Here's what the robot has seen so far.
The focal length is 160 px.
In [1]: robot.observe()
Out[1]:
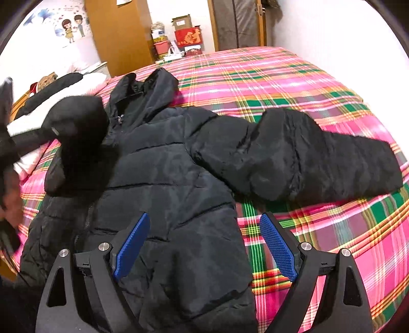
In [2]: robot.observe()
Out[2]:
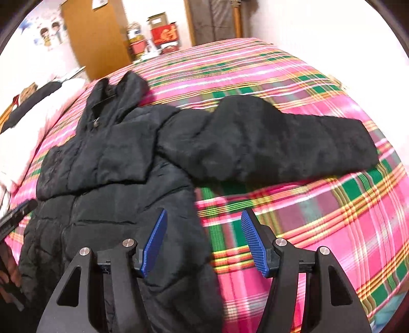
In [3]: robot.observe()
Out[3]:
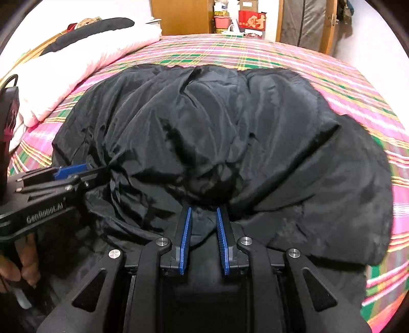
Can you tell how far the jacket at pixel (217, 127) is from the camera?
0.110 m
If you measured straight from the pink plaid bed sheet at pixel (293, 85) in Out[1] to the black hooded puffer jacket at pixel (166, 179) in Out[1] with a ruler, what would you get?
0.480 m
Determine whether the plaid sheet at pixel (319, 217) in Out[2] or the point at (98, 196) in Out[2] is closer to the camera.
the plaid sheet at pixel (319, 217) in Out[2]
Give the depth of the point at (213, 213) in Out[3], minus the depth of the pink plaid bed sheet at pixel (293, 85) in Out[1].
-0.264 m
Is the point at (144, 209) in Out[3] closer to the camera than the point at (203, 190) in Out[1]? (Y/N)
Y
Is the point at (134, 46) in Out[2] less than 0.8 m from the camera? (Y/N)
N
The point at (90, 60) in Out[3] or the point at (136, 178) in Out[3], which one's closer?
the point at (136, 178) in Out[3]
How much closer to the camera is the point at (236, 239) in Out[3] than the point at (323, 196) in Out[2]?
0.105 m
